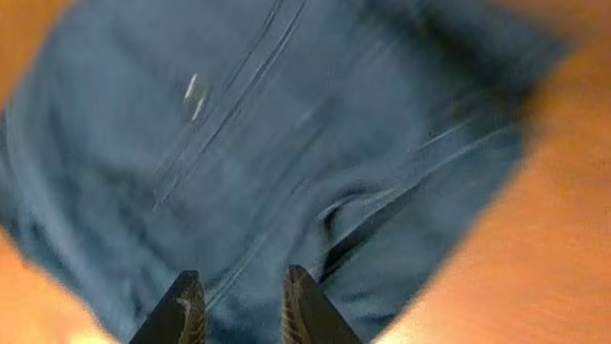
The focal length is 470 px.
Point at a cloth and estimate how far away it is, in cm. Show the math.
Position in the image: (259, 123)
Opposite edges: (72, 5), (441, 261)
Apparent size = √((441 - 72)² + (261 - 5)²) = 449 px
Real size ≈ 25.6 cm
Depth = focal length · real size / apparent size = 470 · 25.6 / 449 = 26.8 cm
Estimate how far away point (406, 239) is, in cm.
24.5
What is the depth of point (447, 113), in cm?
23.6
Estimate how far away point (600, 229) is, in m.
0.215
